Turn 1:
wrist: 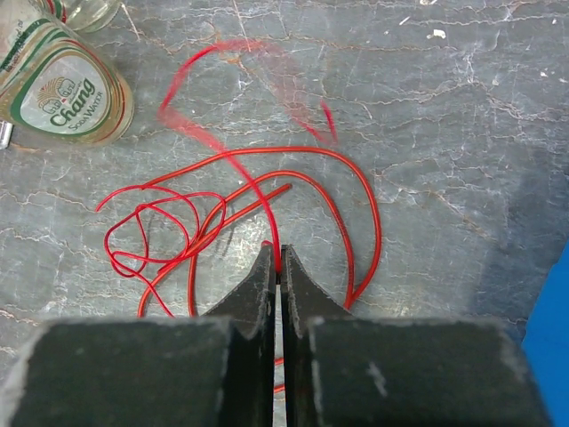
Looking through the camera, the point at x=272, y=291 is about 10 centimeters away.
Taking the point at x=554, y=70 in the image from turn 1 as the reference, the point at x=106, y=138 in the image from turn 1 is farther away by 4 centimeters.
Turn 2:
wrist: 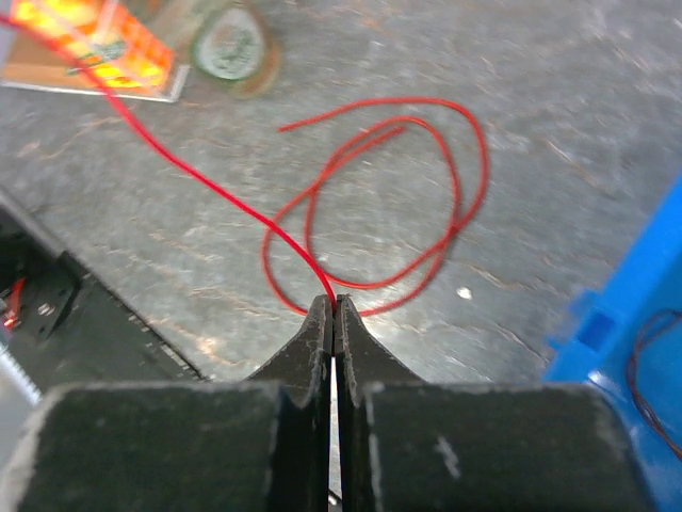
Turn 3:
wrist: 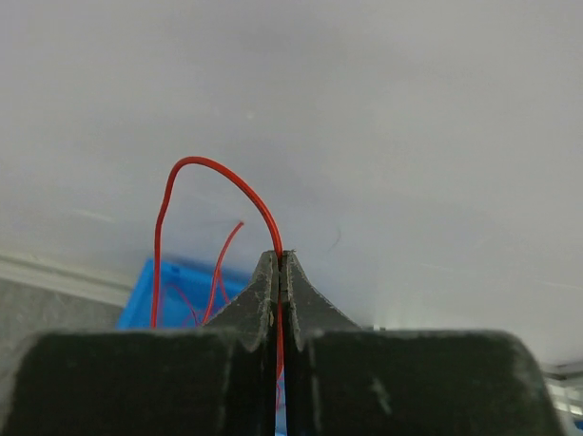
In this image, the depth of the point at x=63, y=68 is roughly 23 centimeters.
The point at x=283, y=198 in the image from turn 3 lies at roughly 31 centimeters from the camera.
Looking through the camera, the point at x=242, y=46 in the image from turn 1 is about 24 centimeters away.
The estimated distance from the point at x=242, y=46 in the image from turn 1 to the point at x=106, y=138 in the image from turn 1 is 11 centimeters.
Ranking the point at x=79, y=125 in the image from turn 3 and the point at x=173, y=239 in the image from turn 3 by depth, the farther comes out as the point at x=173, y=239 in the image from turn 3.
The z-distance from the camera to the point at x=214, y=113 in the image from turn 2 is 36 centimeters.
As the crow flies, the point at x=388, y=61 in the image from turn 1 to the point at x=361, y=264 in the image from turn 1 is 13 centimeters.
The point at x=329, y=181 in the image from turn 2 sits 30 centimeters from the camera.
